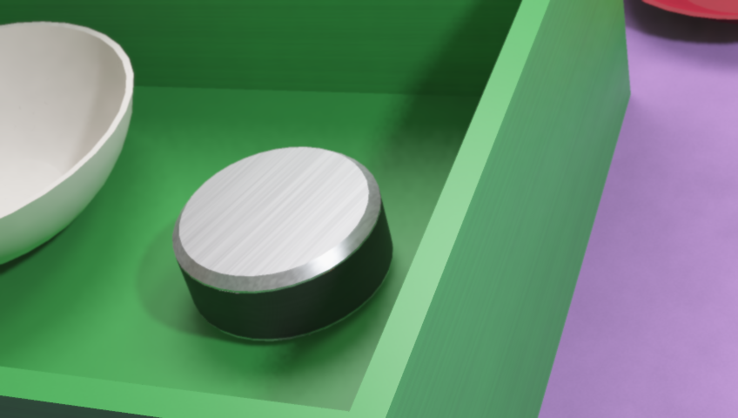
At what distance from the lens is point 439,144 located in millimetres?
571

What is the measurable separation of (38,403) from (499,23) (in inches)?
11.92

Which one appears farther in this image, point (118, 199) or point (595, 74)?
point (118, 199)

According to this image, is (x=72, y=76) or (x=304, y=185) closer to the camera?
(x=304, y=185)

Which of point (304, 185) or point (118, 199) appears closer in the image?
point (304, 185)

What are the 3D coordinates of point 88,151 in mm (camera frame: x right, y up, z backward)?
(-134, 28, -607)

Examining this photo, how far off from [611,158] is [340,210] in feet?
0.413

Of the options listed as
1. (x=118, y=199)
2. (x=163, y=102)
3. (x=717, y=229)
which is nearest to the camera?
(x=717, y=229)

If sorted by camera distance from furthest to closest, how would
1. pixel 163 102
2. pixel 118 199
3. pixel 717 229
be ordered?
pixel 163 102
pixel 118 199
pixel 717 229

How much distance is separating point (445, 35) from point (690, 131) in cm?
11.7

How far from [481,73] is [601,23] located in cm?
8.8

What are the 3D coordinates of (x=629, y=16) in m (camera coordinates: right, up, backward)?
(0.128, 0.094, -0.623)

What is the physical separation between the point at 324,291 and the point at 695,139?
0.179 m

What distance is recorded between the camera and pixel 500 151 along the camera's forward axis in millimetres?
380

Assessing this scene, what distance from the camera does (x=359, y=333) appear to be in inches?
19.32

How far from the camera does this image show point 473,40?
572mm

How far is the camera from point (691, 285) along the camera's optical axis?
1.572ft

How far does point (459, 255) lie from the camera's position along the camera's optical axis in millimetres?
348

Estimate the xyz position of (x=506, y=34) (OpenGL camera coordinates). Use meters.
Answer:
(0.061, 0.077, -0.564)

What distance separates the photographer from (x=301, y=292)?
0.476m

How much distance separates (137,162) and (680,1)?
0.890ft

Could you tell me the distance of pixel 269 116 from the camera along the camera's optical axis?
61.5 centimetres

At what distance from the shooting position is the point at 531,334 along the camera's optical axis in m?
0.429
